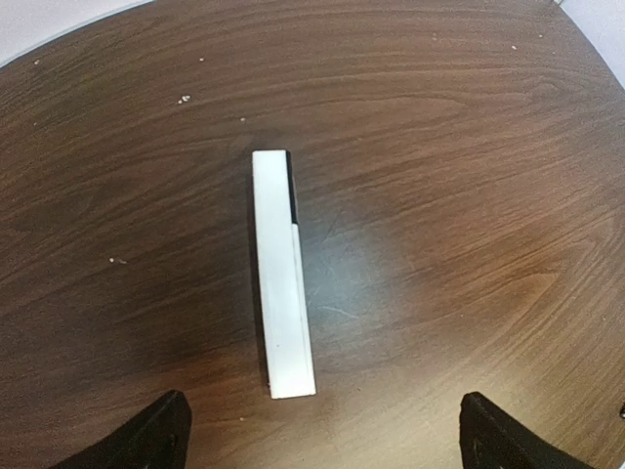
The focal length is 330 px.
Q1. i need the depth for pixel (256, 32)
A rough figure will do. Write numbers in words.
A1. twenty-seven centimetres

Q2. Taking depth into account, what's the distance between pixel (219, 73) and pixel (165, 64)? A rough figure will do. Write numbers in words.
A2. six centimetres

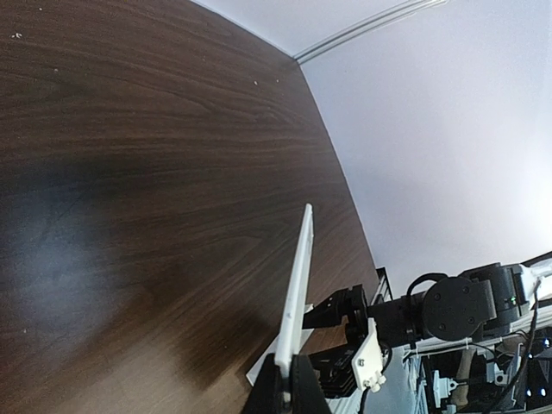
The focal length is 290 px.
Q3. i need the depth for pixel (215, 336)
A rough figure will do. Write numbers in words.
A3. twenty-seven centimetres

Q4. Taking depth into account, what's the distance between pixel (51, 313) and pixel (215, 336)? A rough figure will do. Write numbers in words.
A4. sixteen centimetres

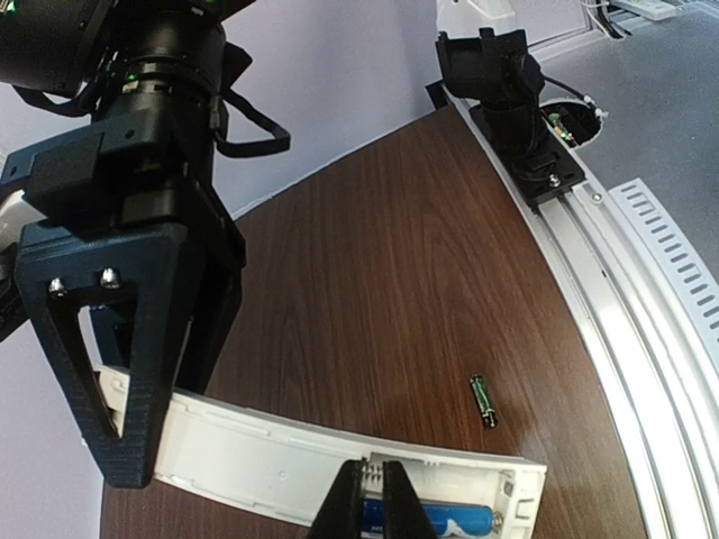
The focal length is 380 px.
Q5. i need the depth for pixel (387, 334)
A rough figure will do. Write numbers in words.
A5. thirty-six centimetres

Q6. Taking depth into account, what's the distance between pixel (237, 222) and pixel (271, 437)? A rough figure will do. Write numbers in words.
A6. fifty-seven centimetres

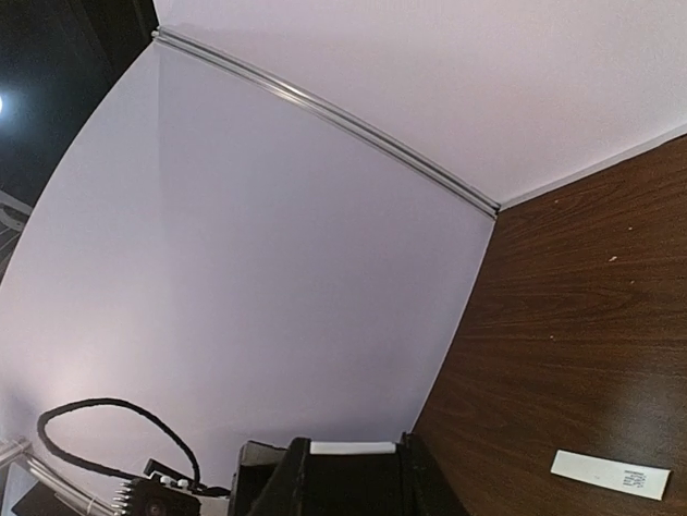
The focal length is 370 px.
Q7. i need the depth for pixel (356, 329)
A rough figure will do. Write numbers in words.
A7. seventy-four centimetres

Q8. Taking depth into account, what's the distance between pixel (211, 414) and pixel (186, 286)? A rough figure will do. Write numbers in words.
A8. twenty-six centimetres

